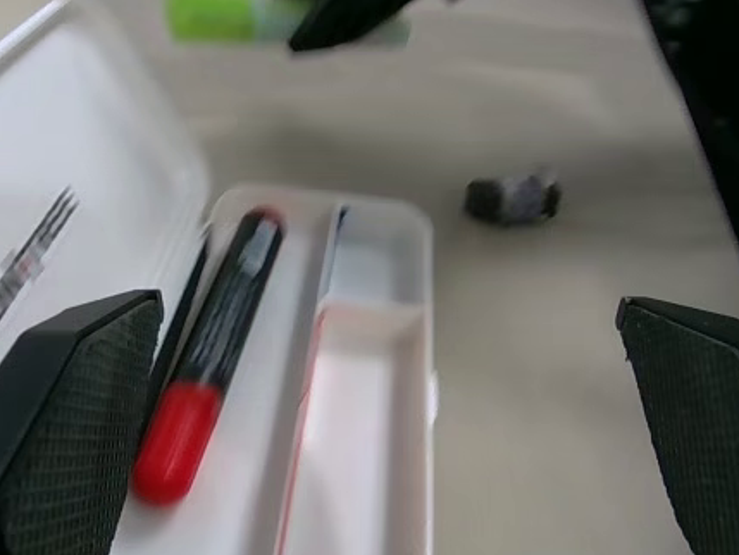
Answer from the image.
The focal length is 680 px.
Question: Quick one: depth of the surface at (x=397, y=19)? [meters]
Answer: From the lens, the surface at (x=397, y=19) is about 0.288 meters away.

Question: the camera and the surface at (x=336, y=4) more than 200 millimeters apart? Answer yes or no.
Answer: Yes.

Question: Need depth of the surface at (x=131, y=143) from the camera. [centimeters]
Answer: The surface at (x=131, y=143) appears at a camera distance of 24.2 centimeters.

